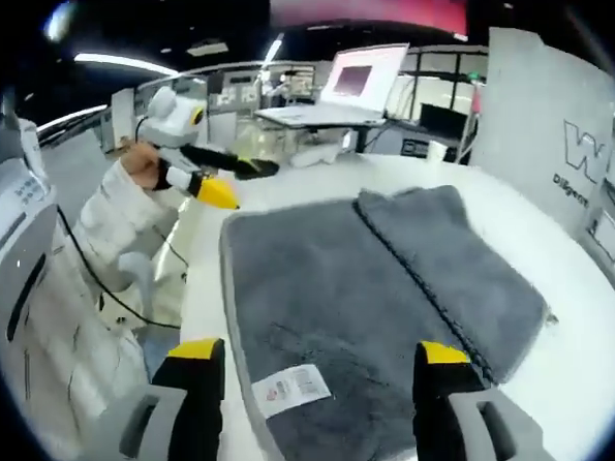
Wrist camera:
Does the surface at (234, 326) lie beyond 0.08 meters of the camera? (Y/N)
Y.
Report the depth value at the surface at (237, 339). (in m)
0.163
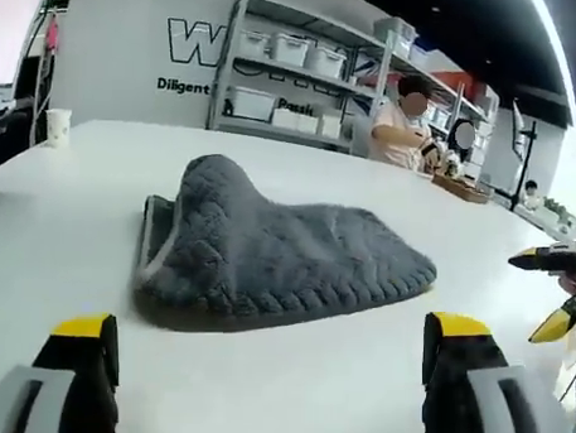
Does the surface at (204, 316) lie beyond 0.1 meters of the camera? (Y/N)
Y.
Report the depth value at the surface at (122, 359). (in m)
0.130
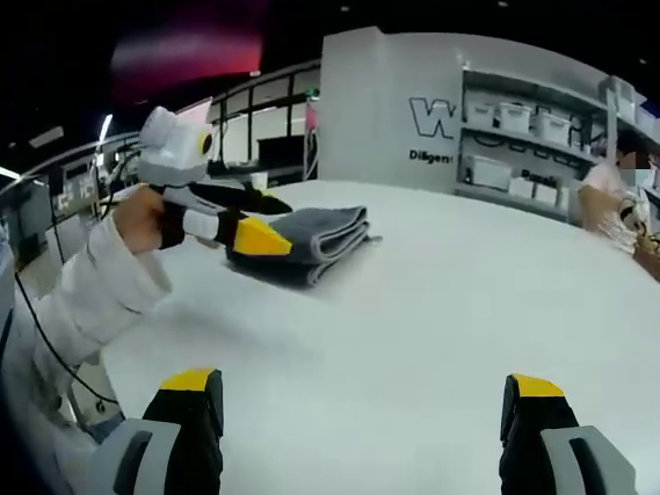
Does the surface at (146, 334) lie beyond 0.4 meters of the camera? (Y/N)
N.
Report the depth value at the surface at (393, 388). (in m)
0.163
